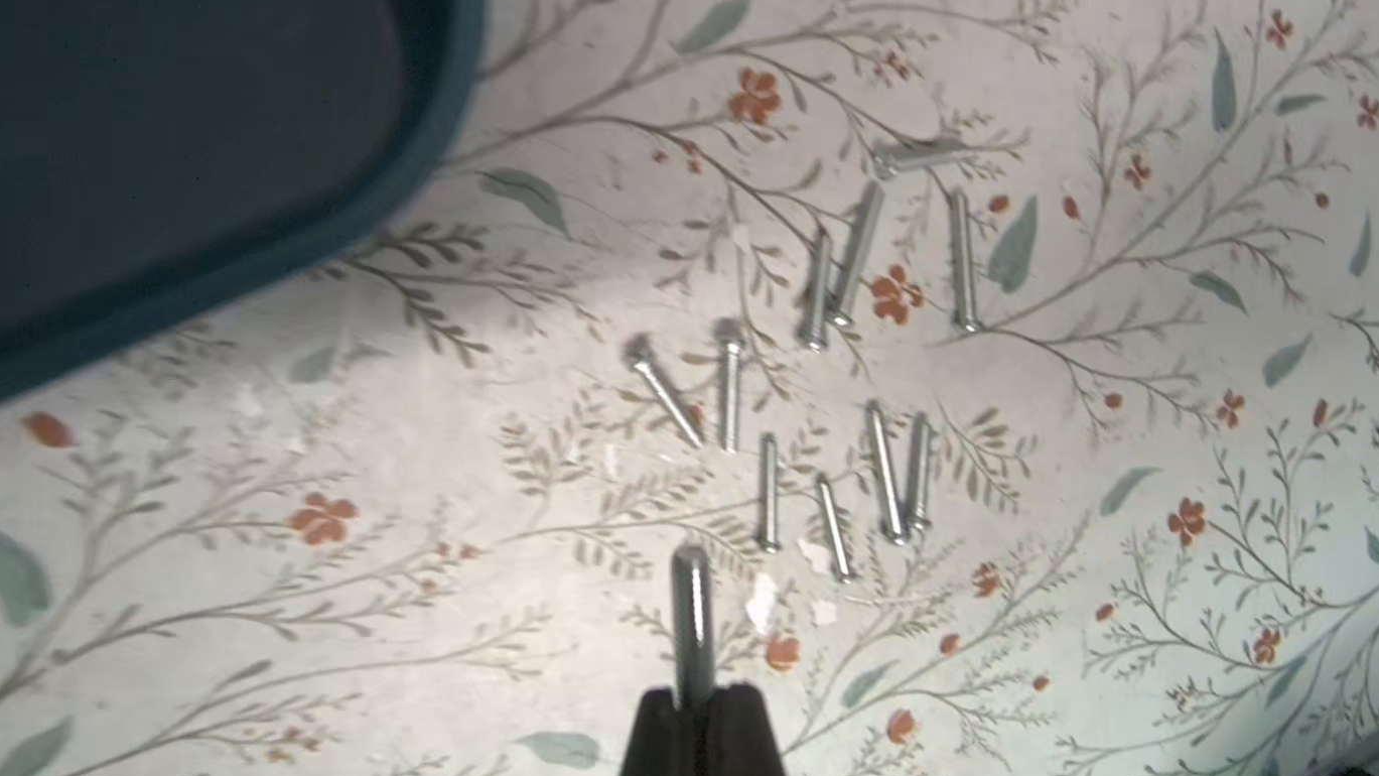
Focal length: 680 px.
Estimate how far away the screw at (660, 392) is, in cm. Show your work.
True span ≈ 3.4 cm
Endpoints: (631, 345), (695, 448)
Apparent span = √((695 - 631)² + (448 - 345)²) = 121 px
Distance from the camera = focal length · true span / apparent span = 680 · 3.4 / 121 = 19.1 cm
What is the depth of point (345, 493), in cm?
17.3
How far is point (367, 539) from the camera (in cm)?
17.6
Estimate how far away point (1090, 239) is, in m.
0.236
